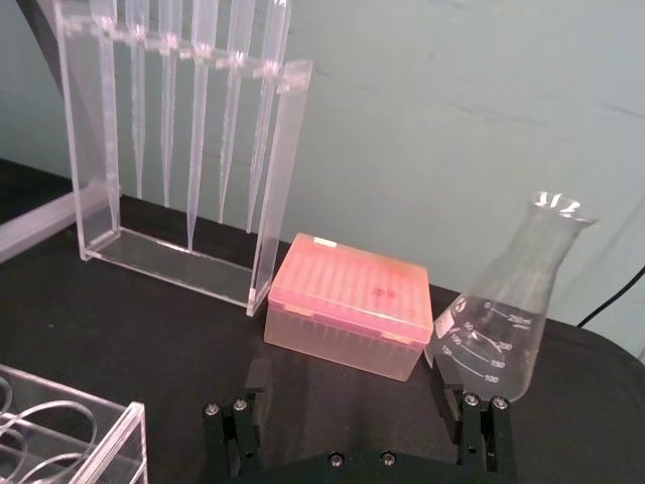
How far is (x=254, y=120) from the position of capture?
66.6 centimetres

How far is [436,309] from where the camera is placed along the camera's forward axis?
37.3cm

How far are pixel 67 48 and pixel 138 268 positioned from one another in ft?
0.538

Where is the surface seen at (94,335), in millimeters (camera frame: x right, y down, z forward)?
(-155, 63, 269)

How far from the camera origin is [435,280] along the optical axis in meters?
0.778

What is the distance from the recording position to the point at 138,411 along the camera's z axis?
0.483 feet

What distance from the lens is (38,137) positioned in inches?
29.98

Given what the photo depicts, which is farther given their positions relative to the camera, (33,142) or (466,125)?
(33,142)

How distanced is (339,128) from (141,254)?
0.421 meters

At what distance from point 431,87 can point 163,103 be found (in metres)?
0.454

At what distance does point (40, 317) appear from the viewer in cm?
27.1

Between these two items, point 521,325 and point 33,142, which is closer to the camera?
point 521,325

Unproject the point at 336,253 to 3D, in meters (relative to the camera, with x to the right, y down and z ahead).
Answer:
(0.012, 0.009, 0.321)

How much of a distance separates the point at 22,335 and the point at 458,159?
1.983ft

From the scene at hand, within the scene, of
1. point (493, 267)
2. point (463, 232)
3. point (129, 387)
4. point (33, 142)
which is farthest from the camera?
point (33, 142)

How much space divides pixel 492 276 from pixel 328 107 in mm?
459

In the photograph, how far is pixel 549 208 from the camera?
23.4cm

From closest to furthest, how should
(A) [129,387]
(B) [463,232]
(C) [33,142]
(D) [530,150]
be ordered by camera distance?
(A) [129,387] → (D) [530,150] → (B) [463,232] → (C) [33,142]

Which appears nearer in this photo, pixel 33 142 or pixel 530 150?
pixel 530 150

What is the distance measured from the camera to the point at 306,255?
0.311 m

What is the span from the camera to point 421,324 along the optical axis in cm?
26.7

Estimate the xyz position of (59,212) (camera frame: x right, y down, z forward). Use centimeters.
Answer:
(-23.6, -2.8, 35.5)

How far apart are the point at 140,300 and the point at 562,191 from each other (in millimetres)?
637
